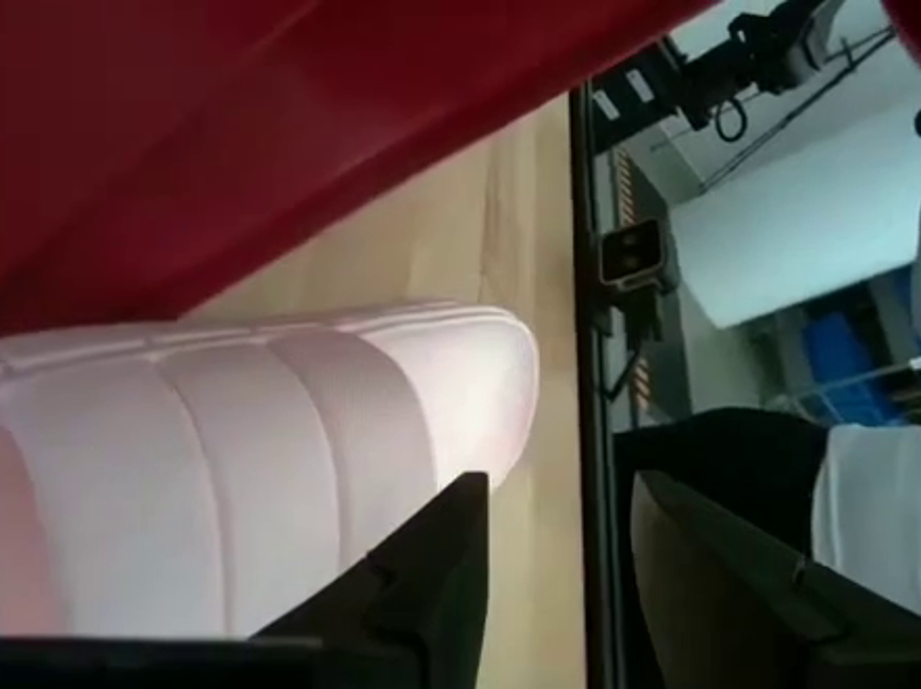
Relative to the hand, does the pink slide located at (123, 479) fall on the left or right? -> Left
